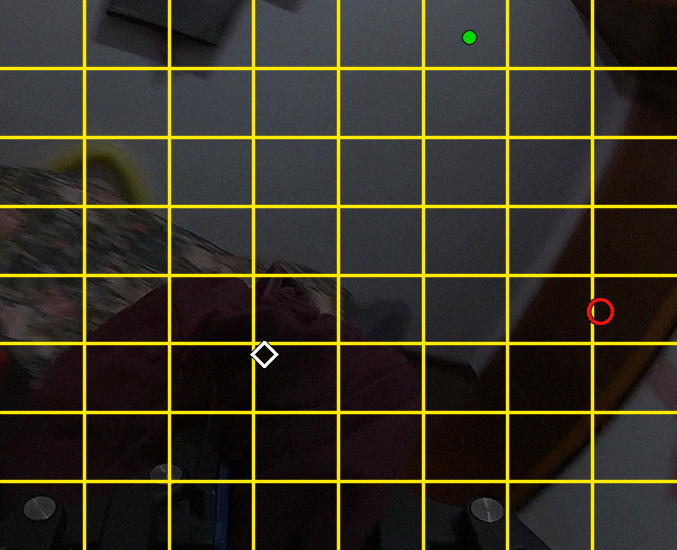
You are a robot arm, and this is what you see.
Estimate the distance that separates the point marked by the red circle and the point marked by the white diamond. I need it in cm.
about 214.7 cm
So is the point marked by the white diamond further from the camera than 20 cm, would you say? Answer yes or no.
no
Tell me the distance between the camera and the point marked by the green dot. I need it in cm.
about 140.1 cm
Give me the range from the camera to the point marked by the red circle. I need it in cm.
about 176.7 cm
